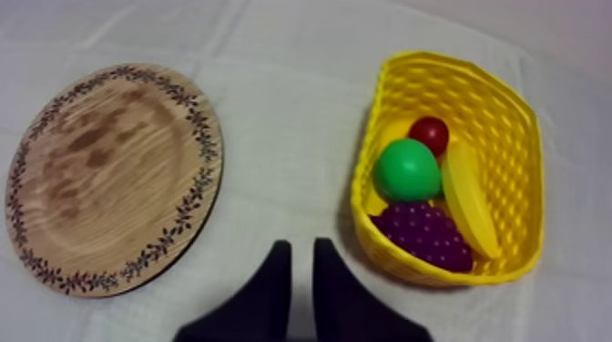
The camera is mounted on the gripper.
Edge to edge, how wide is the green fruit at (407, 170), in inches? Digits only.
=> 2.5
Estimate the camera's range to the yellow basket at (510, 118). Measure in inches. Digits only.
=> 13.2
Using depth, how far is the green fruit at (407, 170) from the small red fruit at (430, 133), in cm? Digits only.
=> 6.2
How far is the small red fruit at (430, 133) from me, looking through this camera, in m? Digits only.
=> 0.358
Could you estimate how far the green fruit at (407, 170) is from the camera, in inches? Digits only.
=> 12.8
